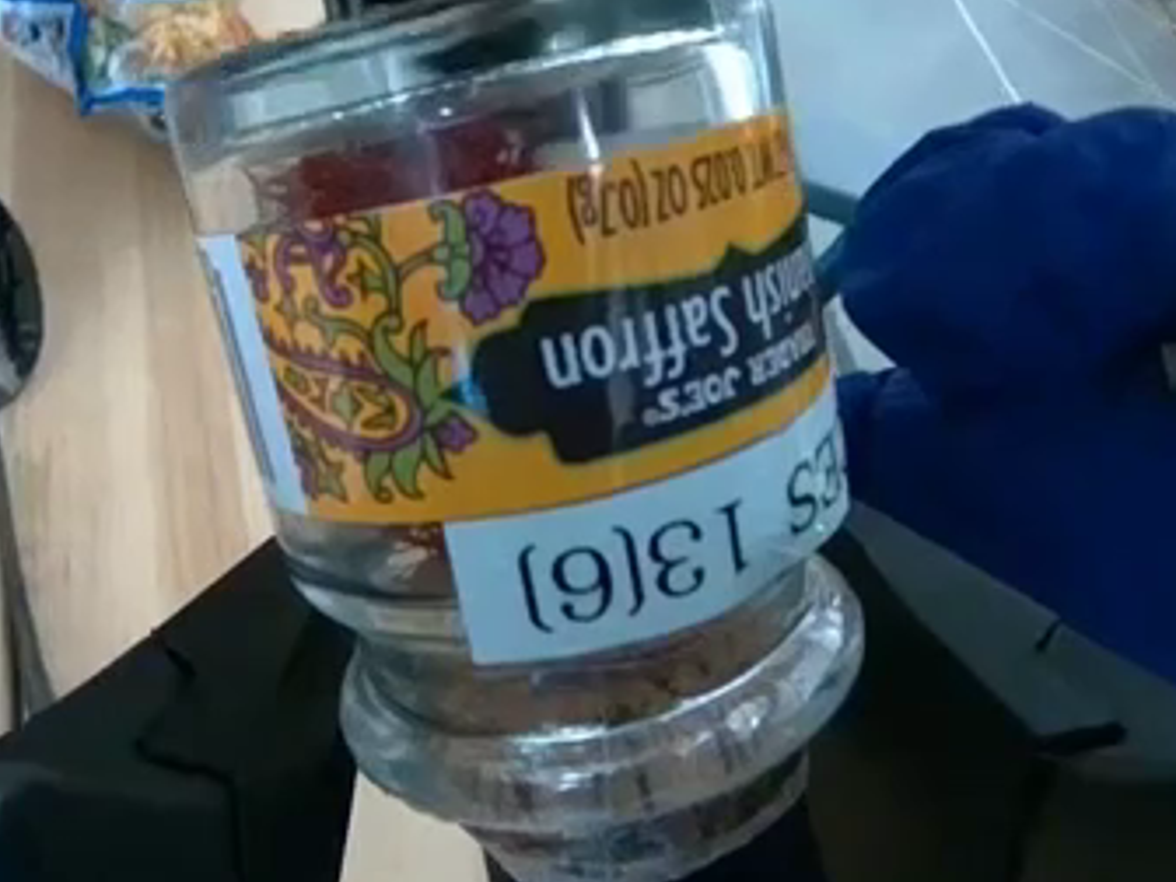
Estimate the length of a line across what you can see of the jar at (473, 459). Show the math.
True size ~ 3.7 cm
Edges: (273, 510), (830, 370)
Size in pixels = sqrt((830 - 273)**2 + (510 - 370)**2) = 574 px
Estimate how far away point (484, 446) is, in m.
0.064
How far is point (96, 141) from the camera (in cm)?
40.9
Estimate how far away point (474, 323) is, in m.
0.063
